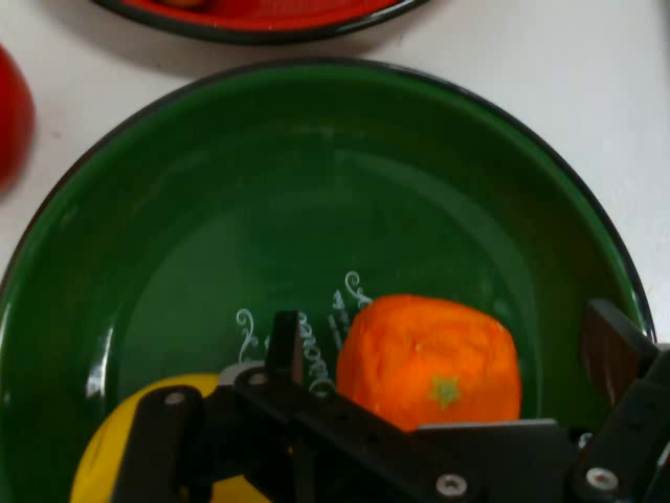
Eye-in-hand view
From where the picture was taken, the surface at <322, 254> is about 237 mm away.
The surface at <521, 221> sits 232 mm from the camera.
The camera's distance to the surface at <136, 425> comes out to 119 mm.
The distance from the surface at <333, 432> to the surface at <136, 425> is 38 mm.
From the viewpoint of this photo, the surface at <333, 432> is 110 mm away.
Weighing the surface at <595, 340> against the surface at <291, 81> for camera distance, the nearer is the surface at <595, 340>.
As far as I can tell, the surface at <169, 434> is 114 mm from the camera.
